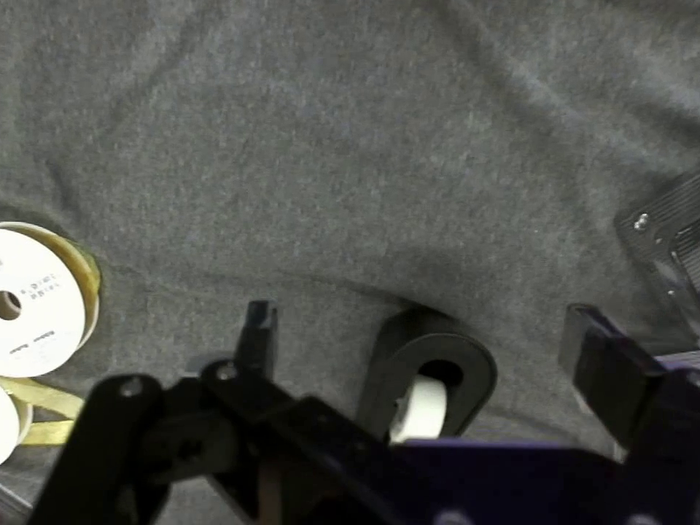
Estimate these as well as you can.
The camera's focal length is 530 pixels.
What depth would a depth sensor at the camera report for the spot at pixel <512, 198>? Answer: 34.4 centimetres
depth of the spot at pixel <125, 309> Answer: 35.2 centimetres
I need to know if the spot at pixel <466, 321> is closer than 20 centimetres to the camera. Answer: no
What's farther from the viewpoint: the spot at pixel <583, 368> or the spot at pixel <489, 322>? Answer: the spot at pixel <489, 322>
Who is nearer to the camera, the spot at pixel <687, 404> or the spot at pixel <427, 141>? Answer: the spot at pixel <687, 404>
